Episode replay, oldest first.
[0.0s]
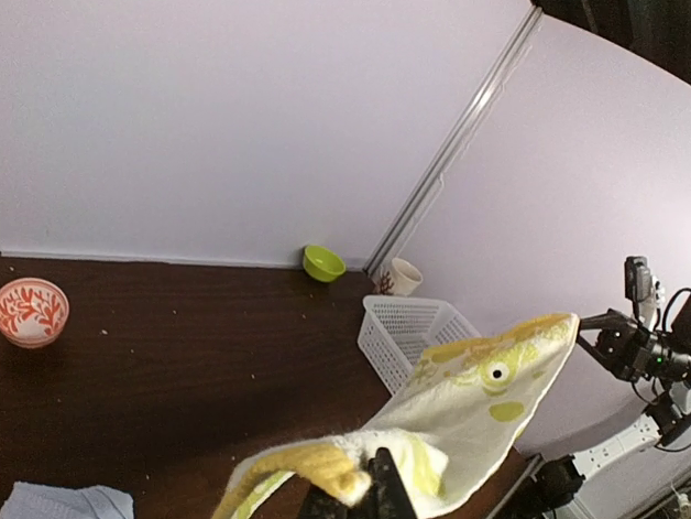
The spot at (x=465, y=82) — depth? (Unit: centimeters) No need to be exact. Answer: 87 centimeters
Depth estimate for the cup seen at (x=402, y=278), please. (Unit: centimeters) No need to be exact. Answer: 86 centimeters
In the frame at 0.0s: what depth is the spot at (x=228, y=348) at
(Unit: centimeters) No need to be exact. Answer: 60 centimeters
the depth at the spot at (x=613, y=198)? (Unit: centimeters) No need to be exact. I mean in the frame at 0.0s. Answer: 68 centimeters
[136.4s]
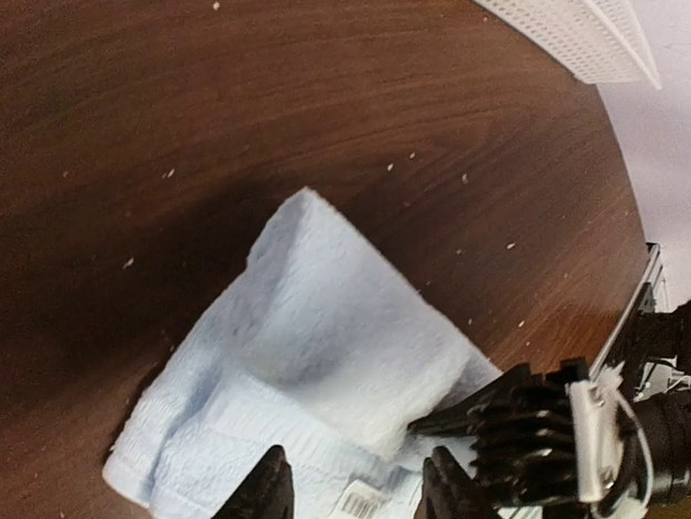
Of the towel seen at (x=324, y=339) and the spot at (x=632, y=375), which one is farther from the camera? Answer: The spot at (x=632, y=375)
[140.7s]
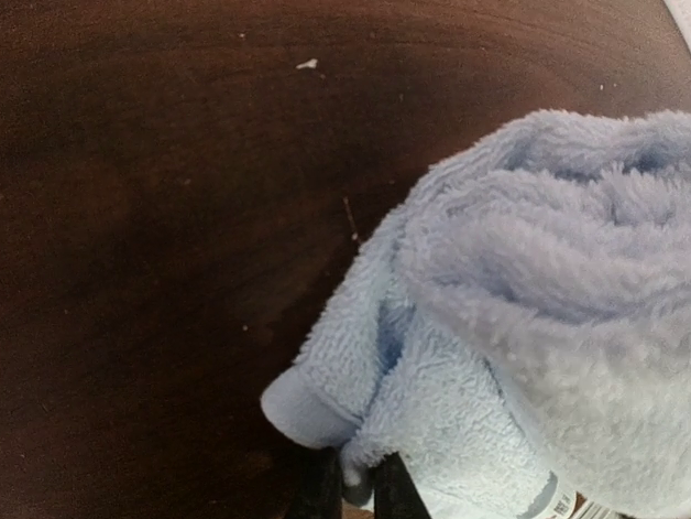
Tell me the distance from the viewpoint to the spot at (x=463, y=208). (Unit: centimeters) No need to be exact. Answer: 9 centimeters
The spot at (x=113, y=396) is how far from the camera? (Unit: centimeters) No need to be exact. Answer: 7 centimeters
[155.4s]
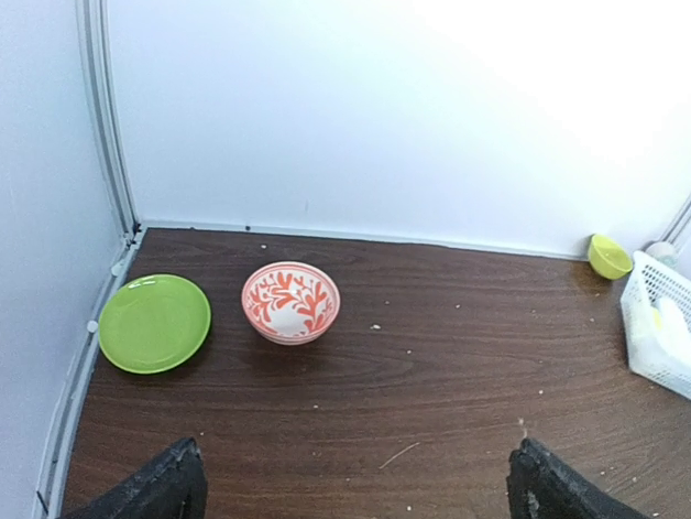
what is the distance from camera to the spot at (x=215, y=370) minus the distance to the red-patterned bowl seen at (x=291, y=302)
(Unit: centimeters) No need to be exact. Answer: -7 centimeters
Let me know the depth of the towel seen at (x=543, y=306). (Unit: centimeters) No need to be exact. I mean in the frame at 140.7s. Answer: 7 centimeters
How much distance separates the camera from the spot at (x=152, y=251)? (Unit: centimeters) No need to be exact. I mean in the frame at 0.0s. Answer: 68 centimeters
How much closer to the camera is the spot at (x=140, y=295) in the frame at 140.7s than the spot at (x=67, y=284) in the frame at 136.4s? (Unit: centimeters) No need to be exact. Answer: 7 centimeters
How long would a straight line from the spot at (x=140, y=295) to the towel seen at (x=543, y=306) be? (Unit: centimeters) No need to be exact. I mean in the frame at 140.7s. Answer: 9 centimeters
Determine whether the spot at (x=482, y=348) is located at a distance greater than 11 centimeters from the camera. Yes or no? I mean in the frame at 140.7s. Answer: No
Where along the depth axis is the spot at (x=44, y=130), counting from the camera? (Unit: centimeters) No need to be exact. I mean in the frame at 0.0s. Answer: 42 centimeters
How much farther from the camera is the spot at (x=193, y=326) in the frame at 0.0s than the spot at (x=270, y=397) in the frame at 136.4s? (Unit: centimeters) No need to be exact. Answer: 44 centimeters
